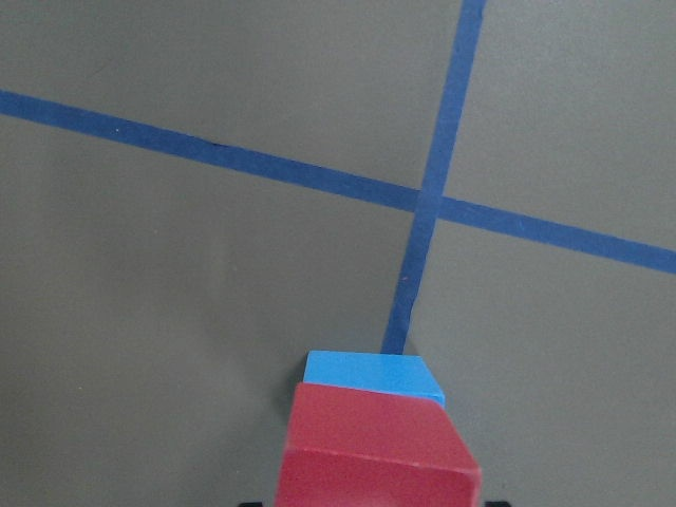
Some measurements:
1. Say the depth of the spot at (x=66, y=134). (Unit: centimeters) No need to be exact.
21
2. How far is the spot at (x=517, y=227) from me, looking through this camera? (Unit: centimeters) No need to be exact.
22
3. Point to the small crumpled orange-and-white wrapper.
Small crumpled orange-and-white wrapper not found
